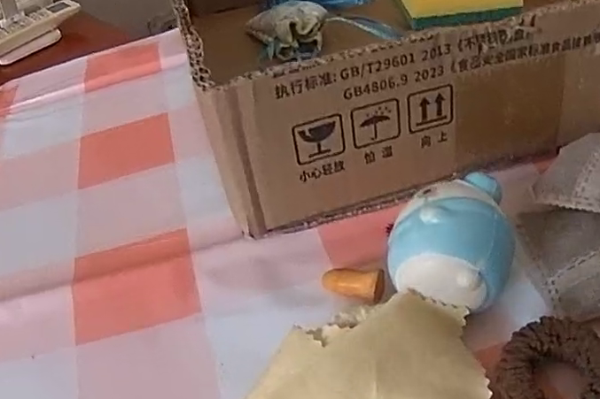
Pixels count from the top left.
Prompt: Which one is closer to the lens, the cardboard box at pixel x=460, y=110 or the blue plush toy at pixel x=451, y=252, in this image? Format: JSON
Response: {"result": "blue plush toy"}

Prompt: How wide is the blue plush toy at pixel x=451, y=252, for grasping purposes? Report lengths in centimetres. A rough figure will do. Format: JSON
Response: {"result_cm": 4}

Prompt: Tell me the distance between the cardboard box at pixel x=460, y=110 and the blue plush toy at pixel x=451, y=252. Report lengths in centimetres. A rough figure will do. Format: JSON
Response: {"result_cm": 8}

